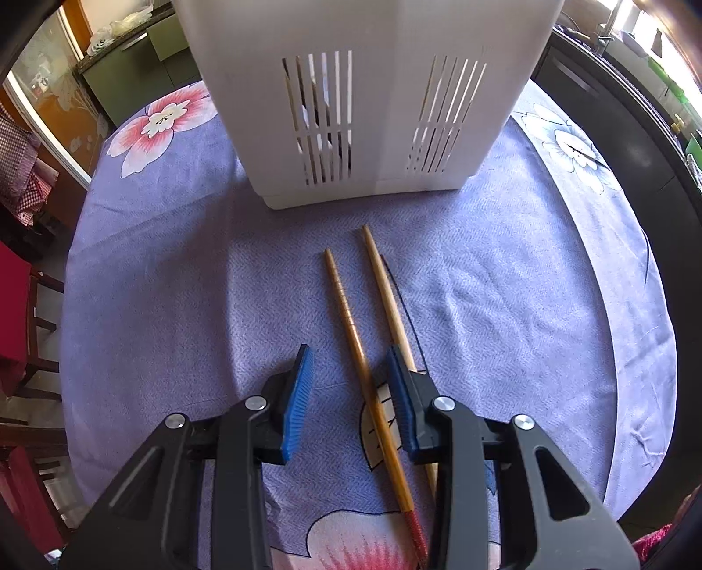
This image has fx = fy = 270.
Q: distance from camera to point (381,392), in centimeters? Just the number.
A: 12.1
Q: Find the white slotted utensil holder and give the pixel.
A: (351,110)
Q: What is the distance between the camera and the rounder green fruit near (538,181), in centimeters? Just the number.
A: No rounder green fruit in this image.
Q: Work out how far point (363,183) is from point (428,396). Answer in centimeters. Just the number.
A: 11.2
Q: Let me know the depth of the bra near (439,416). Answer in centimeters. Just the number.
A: Not found.
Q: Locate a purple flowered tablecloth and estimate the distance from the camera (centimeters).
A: (176,285), 13.9 cm
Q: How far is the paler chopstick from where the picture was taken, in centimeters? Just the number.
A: 13.5
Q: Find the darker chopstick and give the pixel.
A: (347,316)
